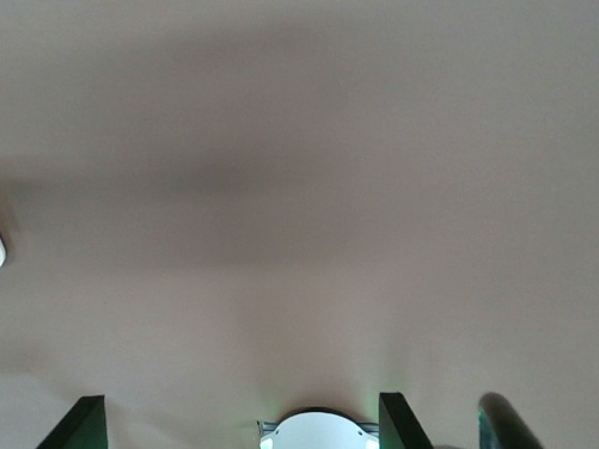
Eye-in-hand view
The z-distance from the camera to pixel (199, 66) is 44.6 cm.
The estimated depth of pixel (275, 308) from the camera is 58.6 cm.
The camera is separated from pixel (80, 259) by 57.3 cm.
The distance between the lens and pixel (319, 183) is 49.7 cm.
